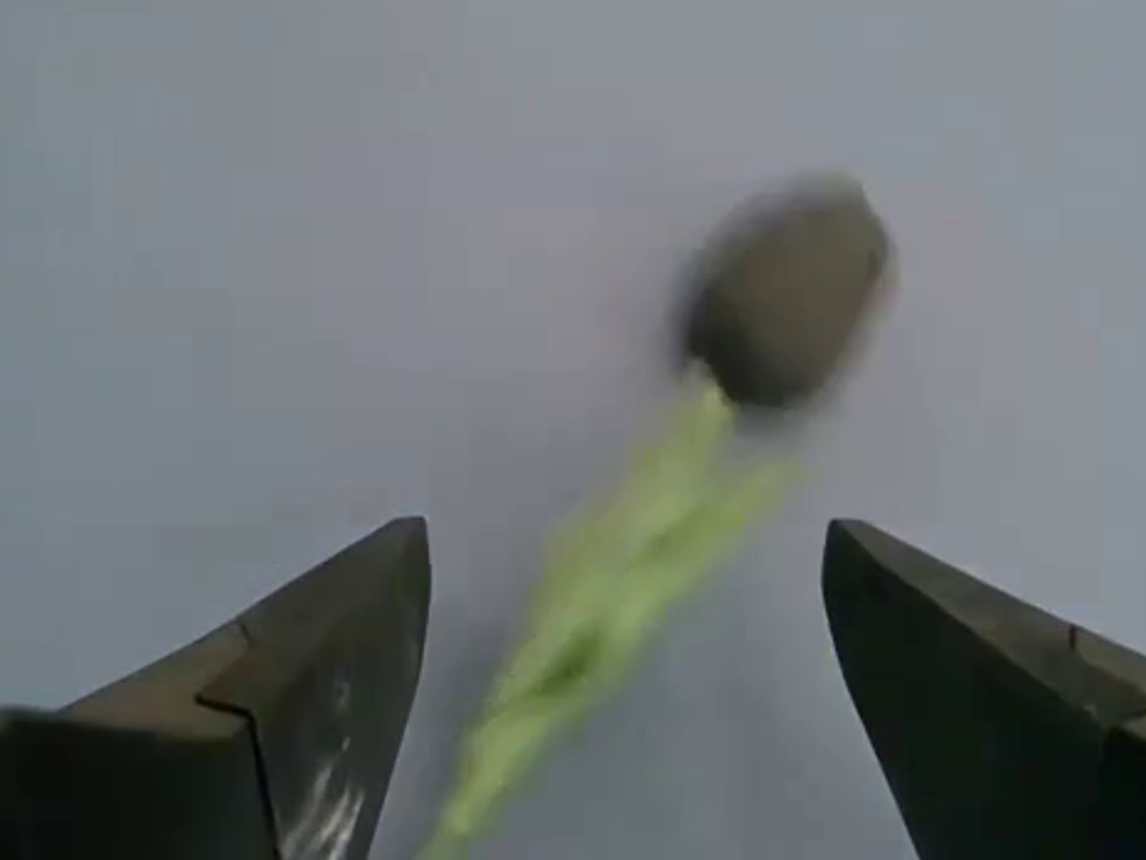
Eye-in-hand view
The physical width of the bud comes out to 4.7 cm.
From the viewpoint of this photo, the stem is 15.8 cm away.
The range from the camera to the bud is 16.3 cm.
